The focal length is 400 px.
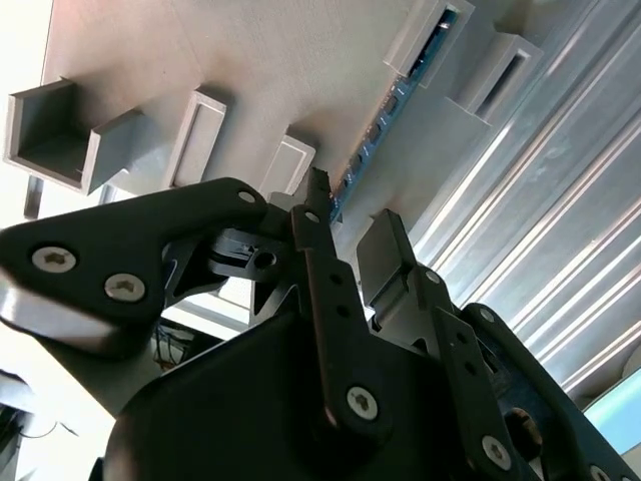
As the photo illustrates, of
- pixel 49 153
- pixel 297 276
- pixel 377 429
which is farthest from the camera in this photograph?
pixel 49 153

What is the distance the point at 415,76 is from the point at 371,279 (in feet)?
0.303

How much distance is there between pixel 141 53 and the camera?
0.187 meters

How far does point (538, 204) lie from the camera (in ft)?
0.760

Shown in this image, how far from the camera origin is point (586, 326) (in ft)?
0.915

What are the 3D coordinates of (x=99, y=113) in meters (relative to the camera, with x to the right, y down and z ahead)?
(-0.113, -0.064, 0.202)

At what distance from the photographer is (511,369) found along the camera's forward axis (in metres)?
0.106

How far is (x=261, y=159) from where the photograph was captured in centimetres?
21.2

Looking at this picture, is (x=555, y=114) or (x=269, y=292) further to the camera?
(x=555, y=114)

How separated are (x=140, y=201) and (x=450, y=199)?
0.598 feet

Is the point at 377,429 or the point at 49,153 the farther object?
the point at 49,153

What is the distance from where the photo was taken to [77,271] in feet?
0.225

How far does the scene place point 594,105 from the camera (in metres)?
0.203

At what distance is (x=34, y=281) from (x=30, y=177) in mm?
209

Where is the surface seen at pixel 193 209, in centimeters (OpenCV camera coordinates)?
(-3.1, -0.7, 9.8)

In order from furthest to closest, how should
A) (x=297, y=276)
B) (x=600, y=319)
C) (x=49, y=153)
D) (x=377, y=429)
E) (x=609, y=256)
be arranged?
1. (x=600, y=319)
2. (x=609, y=256)
3. (x=49, y=153)
4. (x=297, y=276)
5. (x=377, y=429)

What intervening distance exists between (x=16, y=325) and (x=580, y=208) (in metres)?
0.267

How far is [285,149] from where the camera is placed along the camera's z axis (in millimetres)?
201

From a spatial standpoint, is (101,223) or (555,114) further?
(555,114)

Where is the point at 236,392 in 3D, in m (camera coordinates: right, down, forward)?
(-0.014, 0.025, 0.065)

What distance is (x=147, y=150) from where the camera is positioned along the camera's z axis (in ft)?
0.693

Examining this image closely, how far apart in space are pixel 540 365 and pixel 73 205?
0.251m

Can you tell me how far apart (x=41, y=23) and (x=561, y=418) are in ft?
0.823
